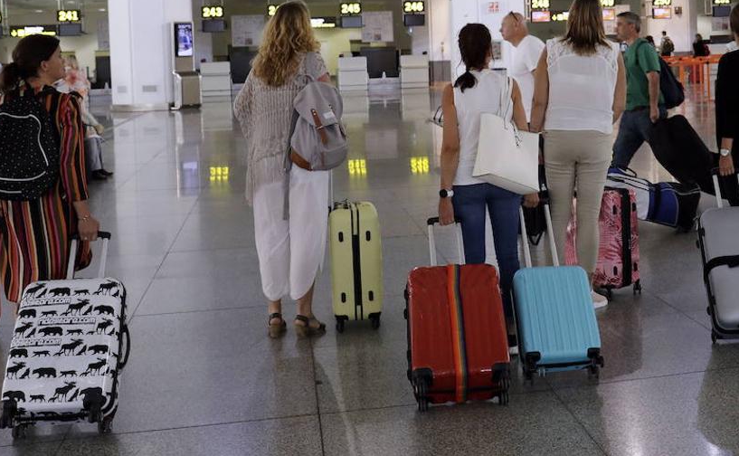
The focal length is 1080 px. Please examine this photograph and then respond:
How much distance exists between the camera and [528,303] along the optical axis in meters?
4.30

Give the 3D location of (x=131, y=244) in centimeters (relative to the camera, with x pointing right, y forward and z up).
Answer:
(-176, 797, -12)

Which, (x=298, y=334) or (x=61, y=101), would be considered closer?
(x=61, y=101)

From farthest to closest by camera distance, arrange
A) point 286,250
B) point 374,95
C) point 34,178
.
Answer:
point 374,95 → point 286,250 → point 34,178

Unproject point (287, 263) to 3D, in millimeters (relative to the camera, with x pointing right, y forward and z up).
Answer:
(-397, 5204, -172)

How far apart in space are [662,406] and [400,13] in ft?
117

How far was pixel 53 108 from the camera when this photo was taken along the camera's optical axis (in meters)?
4.37

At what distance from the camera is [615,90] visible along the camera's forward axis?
5227mm

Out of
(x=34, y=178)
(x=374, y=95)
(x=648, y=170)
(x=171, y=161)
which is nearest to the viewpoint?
(x=34, y=178)

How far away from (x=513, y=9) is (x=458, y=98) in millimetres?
21615

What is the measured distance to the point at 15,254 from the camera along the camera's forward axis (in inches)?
180

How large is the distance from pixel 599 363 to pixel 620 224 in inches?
67.9

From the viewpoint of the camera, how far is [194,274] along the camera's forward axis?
6.78 metres

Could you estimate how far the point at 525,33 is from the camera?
7931 mm

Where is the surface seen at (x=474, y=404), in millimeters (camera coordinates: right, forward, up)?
(394, 4063, -664)

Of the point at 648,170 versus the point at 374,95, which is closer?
the point at 648,170

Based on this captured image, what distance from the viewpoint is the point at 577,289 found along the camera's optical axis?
171 inches

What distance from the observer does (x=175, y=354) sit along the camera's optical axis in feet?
16.3

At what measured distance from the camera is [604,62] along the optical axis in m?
5.05

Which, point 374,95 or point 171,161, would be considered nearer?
point 171,161

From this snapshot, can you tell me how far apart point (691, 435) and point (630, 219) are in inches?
91.6

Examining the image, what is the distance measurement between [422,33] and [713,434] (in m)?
33.8

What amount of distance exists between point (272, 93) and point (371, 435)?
72.7 inches
